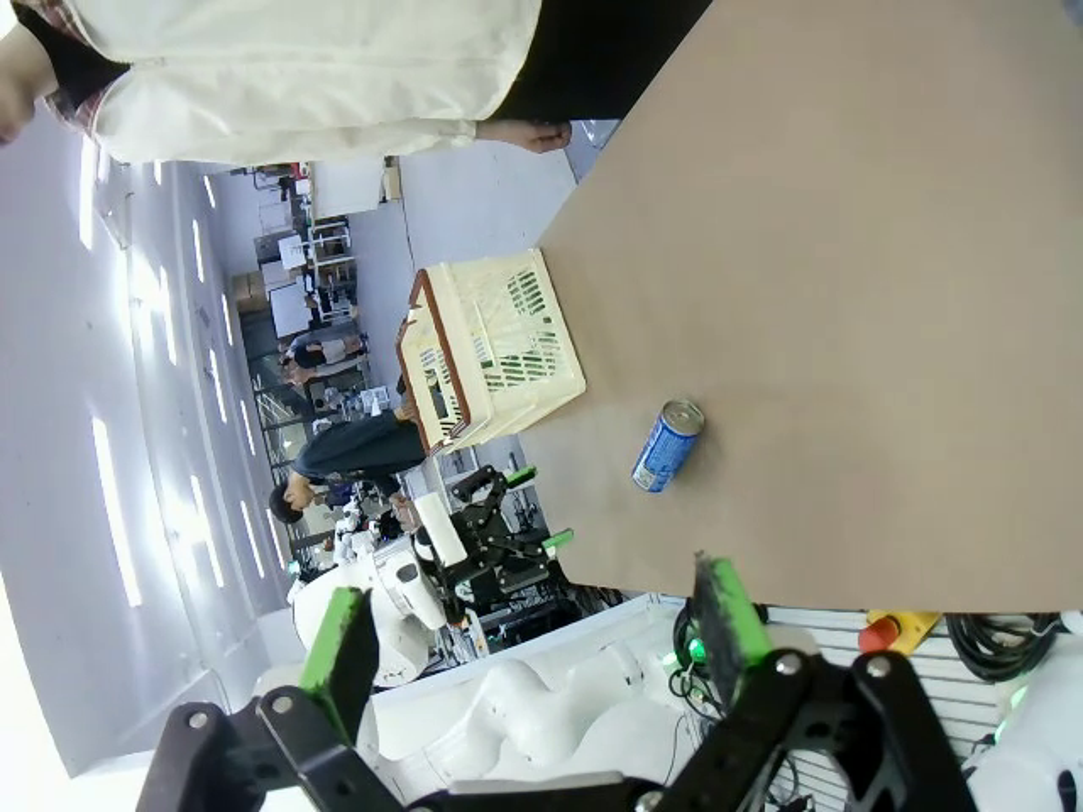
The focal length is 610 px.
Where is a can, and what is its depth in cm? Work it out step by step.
Position in the image: (669, 444)
Edge pixels: (649, 437), (688, 457)
Span in pixels = sqrt((688 - 649)^2 + (457 - 437)^2) = 44 px
True span ≈ 5.3 cm
Distance = focal length * true span / span in pixels = 610 * 5.3 / 44 = 73.5 cm
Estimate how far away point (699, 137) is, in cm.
57.4
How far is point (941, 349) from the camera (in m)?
0.398
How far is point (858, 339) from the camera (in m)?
0.473
